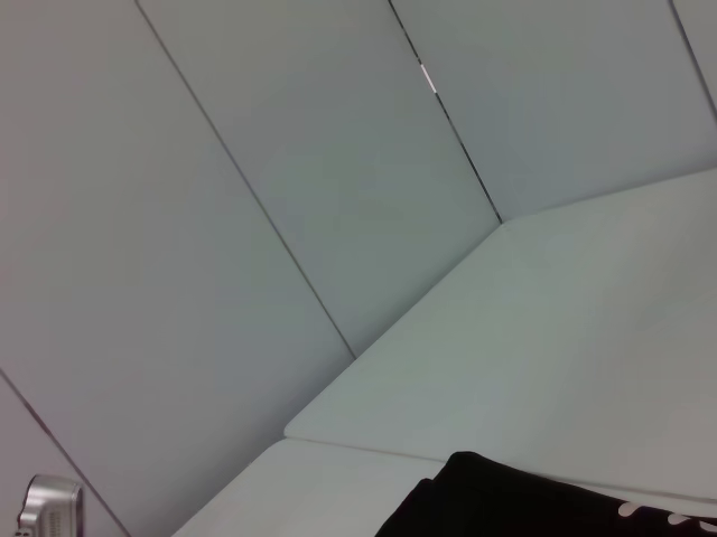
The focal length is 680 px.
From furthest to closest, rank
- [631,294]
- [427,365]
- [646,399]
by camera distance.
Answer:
[427,365] > [631,294] > [646,399]

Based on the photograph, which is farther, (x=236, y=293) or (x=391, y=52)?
(x=391, y=52)

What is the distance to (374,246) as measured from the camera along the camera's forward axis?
106.0 centimetres

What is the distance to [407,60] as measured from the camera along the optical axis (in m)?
1.093

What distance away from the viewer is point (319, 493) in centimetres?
71.7

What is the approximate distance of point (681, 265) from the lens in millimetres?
740

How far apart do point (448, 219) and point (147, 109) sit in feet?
1.677

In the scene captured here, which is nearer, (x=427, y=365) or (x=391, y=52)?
(x=427, y=365)

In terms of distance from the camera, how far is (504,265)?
1018mm

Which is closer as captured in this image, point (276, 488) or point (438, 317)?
point (276, 488)

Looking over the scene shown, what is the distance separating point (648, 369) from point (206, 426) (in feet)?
1.854

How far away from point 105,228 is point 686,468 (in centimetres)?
68.2

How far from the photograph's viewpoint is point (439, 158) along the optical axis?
1129mm

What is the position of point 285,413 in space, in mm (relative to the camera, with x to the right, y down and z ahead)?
(-114, 204, 971)

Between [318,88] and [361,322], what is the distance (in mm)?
357

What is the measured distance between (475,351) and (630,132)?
40.2 cm

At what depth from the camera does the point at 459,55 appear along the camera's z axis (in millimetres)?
1050

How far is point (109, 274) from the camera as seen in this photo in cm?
84.6

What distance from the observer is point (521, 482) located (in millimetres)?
547

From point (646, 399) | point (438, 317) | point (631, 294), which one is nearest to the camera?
point (646, 399)

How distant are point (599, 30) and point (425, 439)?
584mm

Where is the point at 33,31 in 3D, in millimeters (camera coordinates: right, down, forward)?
(-387, -279, 798)

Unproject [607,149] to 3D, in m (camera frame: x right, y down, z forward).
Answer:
(0.352, -0.177, 0.993)
